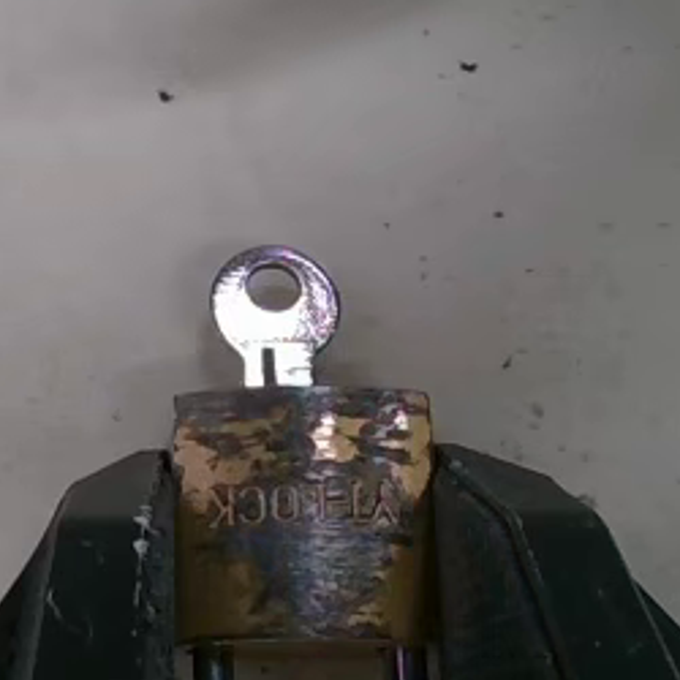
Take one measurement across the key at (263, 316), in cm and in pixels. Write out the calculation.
True size ≈ 1.2 cm
Endpoints: (216, 318), (339, 313)
Size in the image = √((339 - 216)² + (318 - 313)²) = 123 px
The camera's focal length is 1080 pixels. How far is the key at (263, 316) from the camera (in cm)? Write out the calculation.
Distance = focal length × true size / size in the image = 1080 × 1.2 / 123 = 10.5 cm
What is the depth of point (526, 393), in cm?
10.9
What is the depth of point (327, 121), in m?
0.120
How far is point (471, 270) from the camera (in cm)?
11.3
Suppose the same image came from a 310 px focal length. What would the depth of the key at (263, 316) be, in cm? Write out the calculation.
Distance = focal length × true size / size in the image = 310 × 1.2 / 123 = 3.0 cm
